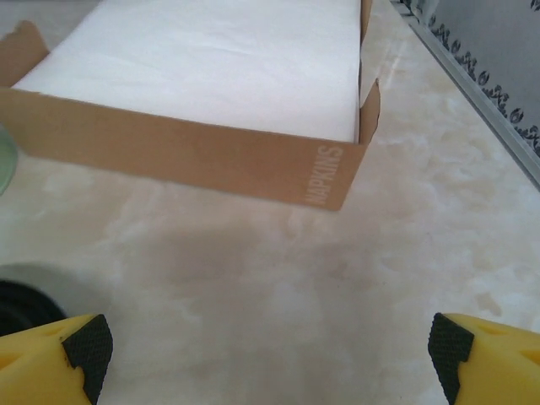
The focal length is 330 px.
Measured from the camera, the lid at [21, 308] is 136 mm away.
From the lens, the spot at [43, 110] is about 173 mm away.
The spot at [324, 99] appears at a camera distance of 199 mm.
